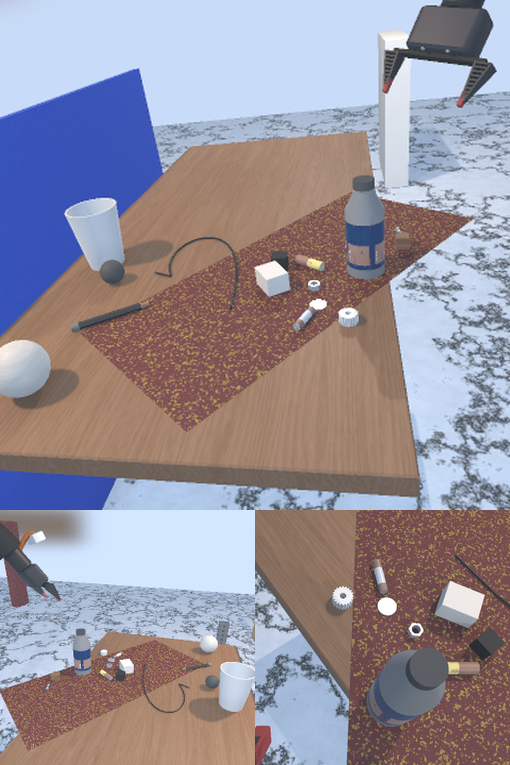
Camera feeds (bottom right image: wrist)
### Is the coin located at (387, 606) set back farther from the camera than the bottle located at (408, 686)? True or false?
True

### What is the depth value of pixel (398, 719)? A rough figure will do.
34 centimeters

### What's the distance to the nut located at (417, 627) from the camera position? A rough figure will do.
43 centimeters

### Okay, how far behind the gear located at (342, 594) does pixel (312, 744) sit? A rough figure will do.
57 centimeters

### In this photo, does the battery located at (463, 668) lie less than 20 centimeters from the point the shot was taken from? True or false?
False

### Depth check: which is nearer the camera, pixel (338, 691) or pixel (484, 742)?
Pixel (484, 742)

### Tell me how far it is between the battery located at (463, 668) and the nut located at (417, 627). A rough figure will do.
7 centimeters

